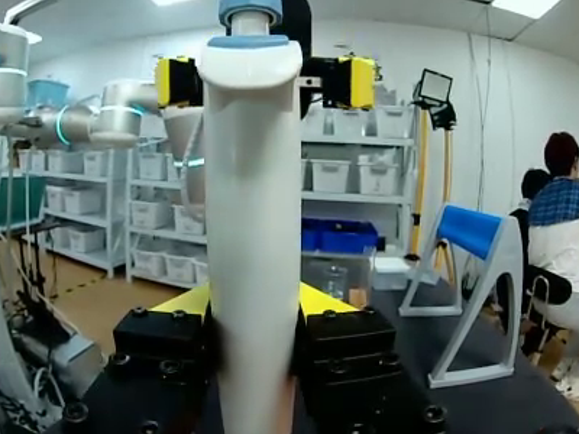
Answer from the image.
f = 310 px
Operator: Give me the range from the camera to the point at [196, 237].
Robot: 2.41 m
Operator: Could you estimate how far the point at [513, 97] is from the camera?
Robot: 2.36 m
Operator: Pick the nearer of the point at [434, 31] and the point at [419, 337].
Robot: the point at [419, 337]
Operator: Tell me how far into the scene the point at [337, 246] sits, measured from the camera.
Robot: 2.17 m
